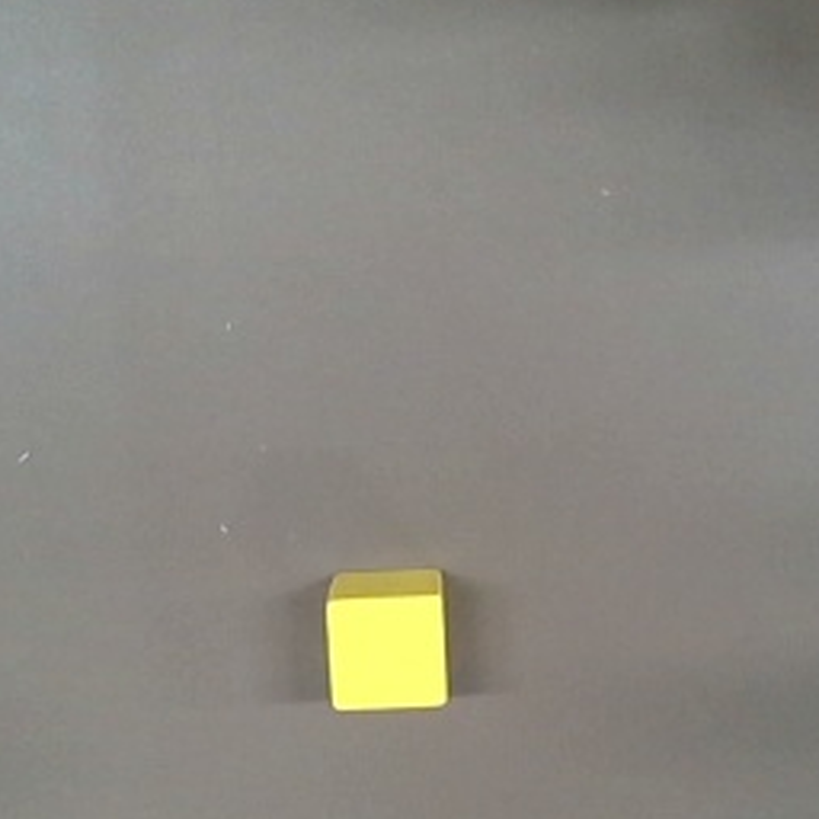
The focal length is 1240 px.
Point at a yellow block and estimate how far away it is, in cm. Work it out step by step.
Pixel: (385, 615)
Opposite edges: (387, 574), (387, 708)
Apparent size = 708 - 574 = 134 px
Physical size ≈ 5.8 cm
Depth = focal length * physical size / apparent size = 1240 * 5.8 / 134 = 53.7 cm
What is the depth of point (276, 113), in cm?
53.0
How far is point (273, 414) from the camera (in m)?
0.56
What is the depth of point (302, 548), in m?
0.57
